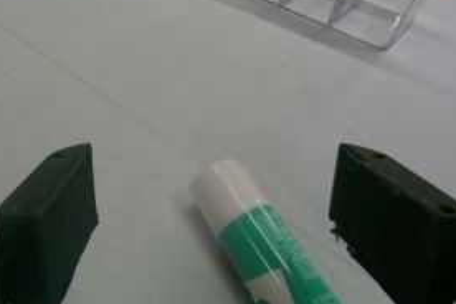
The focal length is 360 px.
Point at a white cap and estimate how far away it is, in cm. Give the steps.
Location: (228, 194)
Opposite edges: (200, 209), (250, 177)
Span in pixels = √((250 - 200)² + (209 - 177)²) = 59 px
True span ≈ 2.4 cm
Depth = focal length · true span / span in pixels = 360 · 2.4 / 59 = 14.6 cm
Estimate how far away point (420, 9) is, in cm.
28.3
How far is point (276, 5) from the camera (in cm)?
28.3
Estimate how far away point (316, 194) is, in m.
0.17
